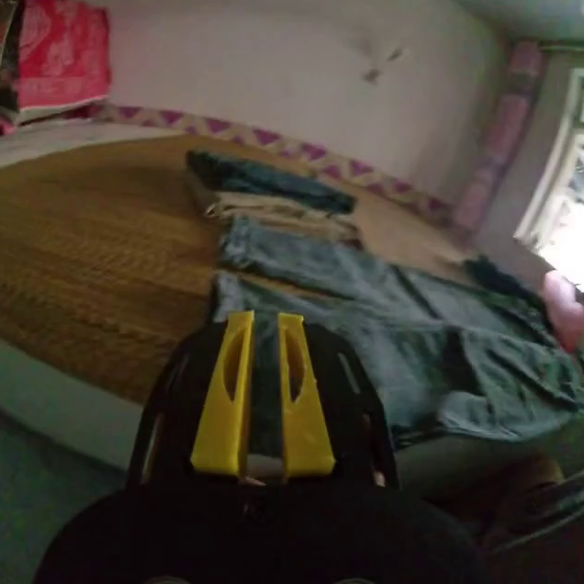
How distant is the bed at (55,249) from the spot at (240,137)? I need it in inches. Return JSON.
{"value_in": 71.9}

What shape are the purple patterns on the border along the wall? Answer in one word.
Triangular

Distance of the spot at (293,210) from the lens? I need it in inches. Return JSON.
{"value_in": 21.4}

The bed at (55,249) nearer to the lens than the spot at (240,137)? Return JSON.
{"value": true}

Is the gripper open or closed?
The gripper is slightly open, with a gap between its fingers.

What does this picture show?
A black gripper with yellow fingers is in front of a pair of jeans spread out on a bed-like surface with a brown cover, with more folded clothes behind it and a bright window to the right.

